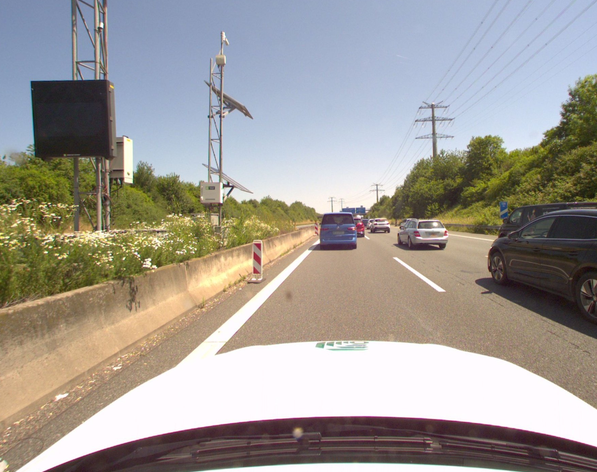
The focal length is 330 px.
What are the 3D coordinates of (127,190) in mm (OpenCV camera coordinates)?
(-22898, -6308, 47641)

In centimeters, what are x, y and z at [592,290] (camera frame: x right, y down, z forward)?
(411, 76, 418)

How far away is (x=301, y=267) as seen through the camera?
10.6 metres

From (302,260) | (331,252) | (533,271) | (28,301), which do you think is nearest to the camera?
(28,301)

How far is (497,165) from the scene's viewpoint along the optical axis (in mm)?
44370

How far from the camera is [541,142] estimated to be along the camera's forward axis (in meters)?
34.2

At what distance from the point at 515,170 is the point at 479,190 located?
9.51 metres

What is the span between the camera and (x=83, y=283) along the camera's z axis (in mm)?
4297

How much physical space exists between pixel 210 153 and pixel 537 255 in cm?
877

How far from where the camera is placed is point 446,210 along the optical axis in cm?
5339

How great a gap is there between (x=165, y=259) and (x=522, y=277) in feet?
21.2

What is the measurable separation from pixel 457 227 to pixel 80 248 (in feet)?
120

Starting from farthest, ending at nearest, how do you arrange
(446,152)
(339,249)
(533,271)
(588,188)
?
(446,152)
(588,188)
(339,249)
(533,271)

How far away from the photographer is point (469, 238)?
2212cm

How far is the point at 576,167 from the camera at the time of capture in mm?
22942

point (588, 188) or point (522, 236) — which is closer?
point (522, 236)

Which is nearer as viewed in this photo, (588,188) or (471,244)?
(471,244)

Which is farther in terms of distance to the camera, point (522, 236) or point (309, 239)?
point (309, 239)

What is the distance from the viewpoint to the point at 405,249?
1544 cm

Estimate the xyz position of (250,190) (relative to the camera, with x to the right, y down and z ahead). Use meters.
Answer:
(-1.65, -1.63, 12.00)

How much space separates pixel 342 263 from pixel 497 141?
1919 inches

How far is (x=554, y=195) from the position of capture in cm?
2146

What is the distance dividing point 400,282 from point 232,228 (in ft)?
17.4
